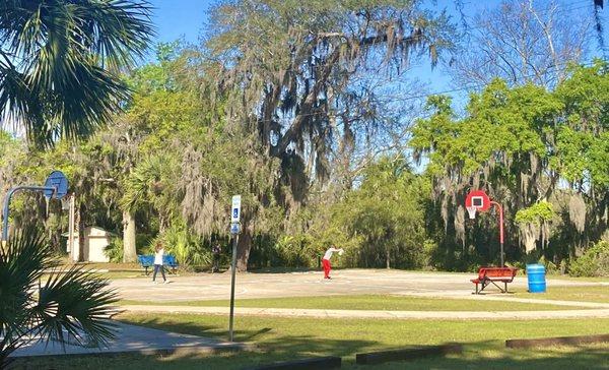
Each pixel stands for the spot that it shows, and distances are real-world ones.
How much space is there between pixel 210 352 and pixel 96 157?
39153mm

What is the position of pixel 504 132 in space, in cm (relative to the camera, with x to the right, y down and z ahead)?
(1071, -279, 4116)

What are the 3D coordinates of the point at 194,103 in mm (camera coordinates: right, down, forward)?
(-5678, -4213, 39719)

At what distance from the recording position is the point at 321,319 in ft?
54.5

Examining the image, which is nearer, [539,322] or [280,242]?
[539,322]

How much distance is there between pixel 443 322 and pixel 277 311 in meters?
3.94

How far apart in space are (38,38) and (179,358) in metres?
4.97

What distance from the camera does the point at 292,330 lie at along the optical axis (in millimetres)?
14453

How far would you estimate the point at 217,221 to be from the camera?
125 ft

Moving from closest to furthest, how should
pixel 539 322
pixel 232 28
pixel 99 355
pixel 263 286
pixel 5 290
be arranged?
1. pixel 5 290
2. pixel 99 355
3. pixel 539 322
4. pixel 263 286
5. pixel 232 28

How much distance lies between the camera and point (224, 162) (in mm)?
37969

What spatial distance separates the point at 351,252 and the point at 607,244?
17.0 metres

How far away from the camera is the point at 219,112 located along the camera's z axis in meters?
39.5

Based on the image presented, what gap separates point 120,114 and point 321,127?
2773cm

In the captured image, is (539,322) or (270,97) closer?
(539,322)

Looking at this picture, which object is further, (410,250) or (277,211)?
(410,250)

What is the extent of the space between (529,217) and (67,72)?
110ft

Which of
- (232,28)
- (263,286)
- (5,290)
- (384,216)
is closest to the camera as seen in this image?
(5,290)

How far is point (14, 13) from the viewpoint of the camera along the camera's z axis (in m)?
10.8

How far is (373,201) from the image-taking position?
47.8 m

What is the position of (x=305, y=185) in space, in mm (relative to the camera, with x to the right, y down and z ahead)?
(27, 27, 40281)

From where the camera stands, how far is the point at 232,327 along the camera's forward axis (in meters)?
13.7

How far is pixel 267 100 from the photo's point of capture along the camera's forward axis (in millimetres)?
38750
